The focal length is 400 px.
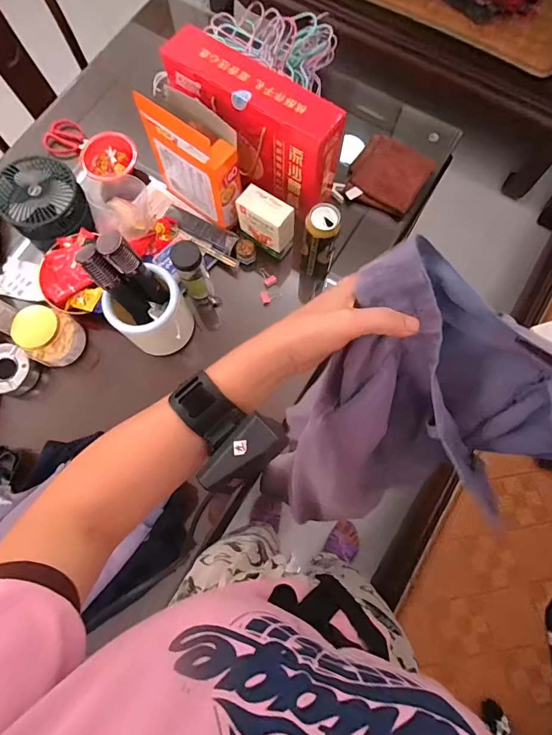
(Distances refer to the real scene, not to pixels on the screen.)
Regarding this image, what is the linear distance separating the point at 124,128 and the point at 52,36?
0.27m

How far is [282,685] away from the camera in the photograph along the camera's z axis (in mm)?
210

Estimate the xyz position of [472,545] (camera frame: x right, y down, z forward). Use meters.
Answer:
(0.401, 0.363, 0.819)

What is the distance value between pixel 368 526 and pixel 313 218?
3.381 feet

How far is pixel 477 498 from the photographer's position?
1.213 feet

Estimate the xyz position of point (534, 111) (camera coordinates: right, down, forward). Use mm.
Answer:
(861, -855, 1336)

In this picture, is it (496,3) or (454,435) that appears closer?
(454,435)

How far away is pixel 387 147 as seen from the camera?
899 mm

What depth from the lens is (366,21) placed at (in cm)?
140.0

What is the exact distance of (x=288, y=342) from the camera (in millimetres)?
296

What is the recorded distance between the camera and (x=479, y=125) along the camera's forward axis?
1475 mm

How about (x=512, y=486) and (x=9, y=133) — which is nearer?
(x=512, y=486)

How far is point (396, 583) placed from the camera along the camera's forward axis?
0.89 m

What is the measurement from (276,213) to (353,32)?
1.21 meters

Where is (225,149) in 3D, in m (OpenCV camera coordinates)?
(-0.087, -0.373, 0.685)

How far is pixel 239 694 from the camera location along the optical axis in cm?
19.7

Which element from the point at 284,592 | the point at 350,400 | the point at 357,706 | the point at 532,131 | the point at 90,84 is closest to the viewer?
the point at 357,706

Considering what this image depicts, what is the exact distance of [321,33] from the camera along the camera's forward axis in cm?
88.6

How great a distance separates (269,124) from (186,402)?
0.61 m

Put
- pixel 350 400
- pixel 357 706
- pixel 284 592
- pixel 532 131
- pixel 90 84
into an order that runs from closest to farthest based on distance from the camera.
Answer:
1. pixel 357 706
2. pixel 350 400
3. pixel 284 592
4. pixel 90 84
5. pixel 532 131

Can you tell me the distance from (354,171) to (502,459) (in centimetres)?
70.6

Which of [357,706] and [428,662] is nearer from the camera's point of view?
[357,706]

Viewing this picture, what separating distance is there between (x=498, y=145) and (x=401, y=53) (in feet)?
1.61
